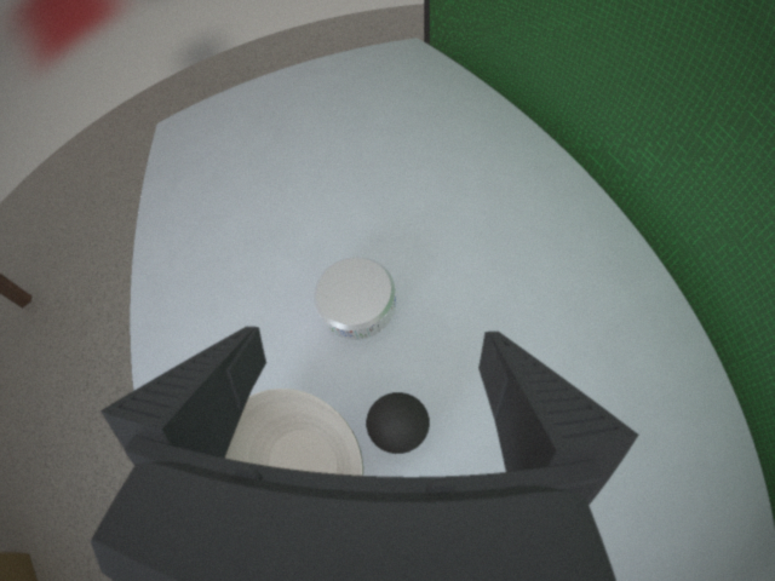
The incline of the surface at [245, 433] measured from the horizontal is 60 deg.
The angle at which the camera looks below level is 62 deg.
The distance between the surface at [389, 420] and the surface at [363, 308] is 116mm.
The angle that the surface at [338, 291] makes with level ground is 0 deg.
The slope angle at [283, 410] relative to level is 52 deg.
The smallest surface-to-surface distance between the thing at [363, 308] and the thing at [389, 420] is 68mm.
